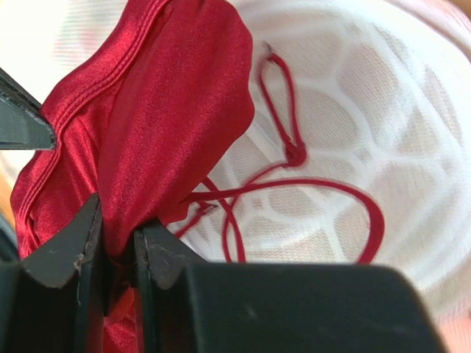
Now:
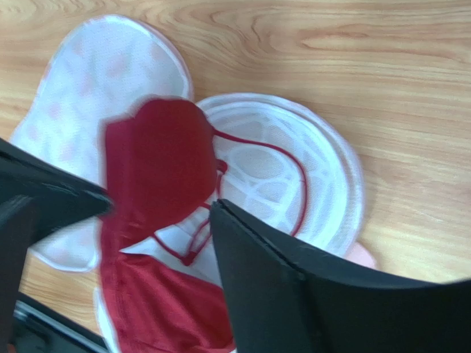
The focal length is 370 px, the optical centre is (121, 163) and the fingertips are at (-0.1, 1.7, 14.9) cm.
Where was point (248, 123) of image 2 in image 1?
[317, 32]
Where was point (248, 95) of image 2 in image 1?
out of view
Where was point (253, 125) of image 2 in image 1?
[325, 37]
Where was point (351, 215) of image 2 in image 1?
out of view
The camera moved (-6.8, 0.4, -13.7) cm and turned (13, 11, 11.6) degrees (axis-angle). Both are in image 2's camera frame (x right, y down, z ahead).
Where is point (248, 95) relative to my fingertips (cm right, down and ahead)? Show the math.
Match in image 1: out of view, so can't triangulate
Depth by eye ≈ 30.7 cm
Right of the camera = (x - centre x) * depth / focal length = (248 - 121) * 30.7 / 370 = 10.5 cm
Down from the camera = (y - centre y) * depth / focal length = (95 - 163) * 30.7 / 370 = -5.6 cm
From the fingertips = (right, down, depth) - fingertips = (10.5, -5.6, 30.7) - (-0.1, 1.7, 14.9) = (10.6, -7.3, 15.8) cm
Between the fingers? no
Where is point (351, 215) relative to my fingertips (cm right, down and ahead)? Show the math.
Match in image 1: out of view, so can't triangulate
Depth by eye ≈ 27.7 cm
Right of the camera ≈ 17.4 cm
Down from the camera ≈ 4.0 cm
From the fingertips = (right, down, depth) - fingertips = (17.4, 4.0, 27.7) - (-0.1, 1.7, 14.9) = (17.5, 2.3, 12.8) cm
Between the fingers? no
